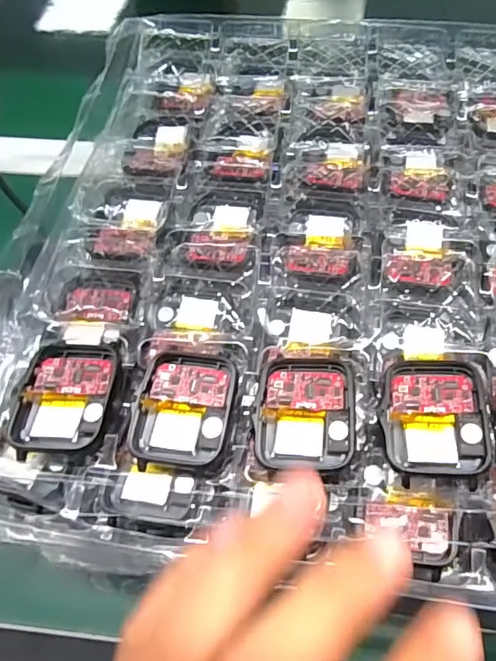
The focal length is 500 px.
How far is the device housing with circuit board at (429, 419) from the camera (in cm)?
19.0
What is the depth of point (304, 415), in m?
0.189
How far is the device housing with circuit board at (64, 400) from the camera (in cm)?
20.0
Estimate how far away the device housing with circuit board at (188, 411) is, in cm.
19.6
